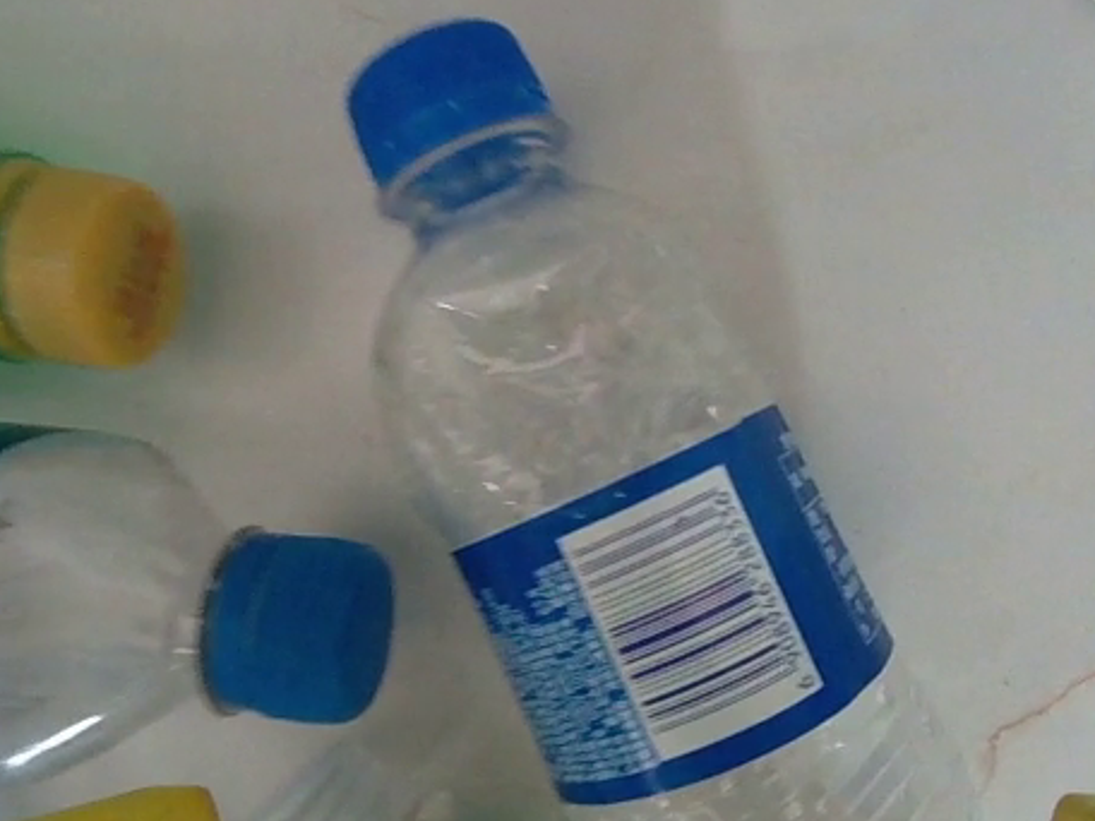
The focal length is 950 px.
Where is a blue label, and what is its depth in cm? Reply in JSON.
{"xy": [683, 618], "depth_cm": 12.3}
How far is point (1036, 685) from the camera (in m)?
0.178
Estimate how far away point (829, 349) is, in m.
0.171
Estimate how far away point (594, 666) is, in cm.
12.5
